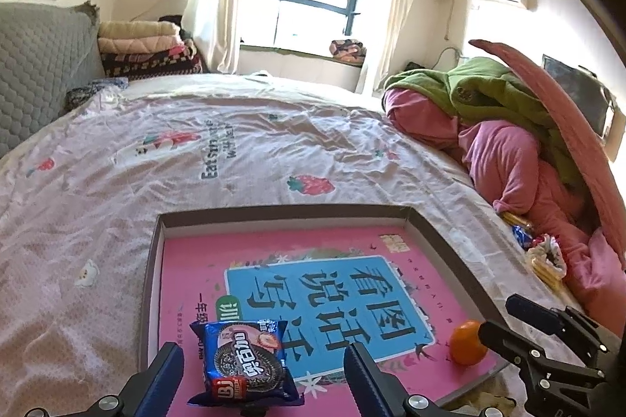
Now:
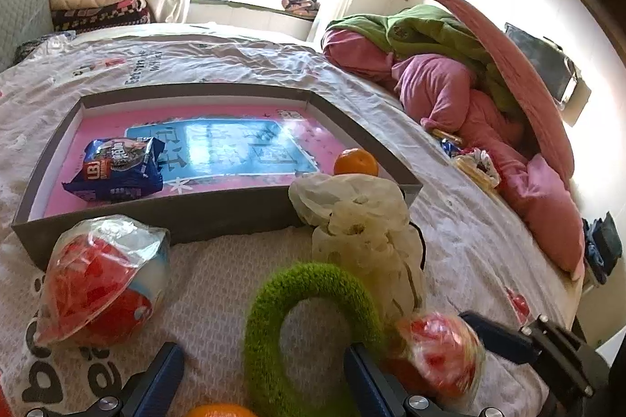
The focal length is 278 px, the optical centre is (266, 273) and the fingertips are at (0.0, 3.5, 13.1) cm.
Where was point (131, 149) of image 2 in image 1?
[260, 350]
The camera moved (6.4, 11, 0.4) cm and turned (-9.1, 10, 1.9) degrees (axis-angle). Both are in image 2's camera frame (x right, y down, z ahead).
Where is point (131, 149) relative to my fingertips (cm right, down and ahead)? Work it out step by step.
In image 1: (260, 350)
Lens distortion: too large to triangulate
Depth by eye ≈ 16.5 cm
Right of the camera ≈ -9.5 cm
Down from the camera ≈ -8.8 cm
From the fingertips = (right, down, depth) - fingertips = (-9.5, -8.8, 16.5) - (0.0, 3.5, 13.1) = (-9.5, -12.3, 3.4) cm
Between the fingers? no
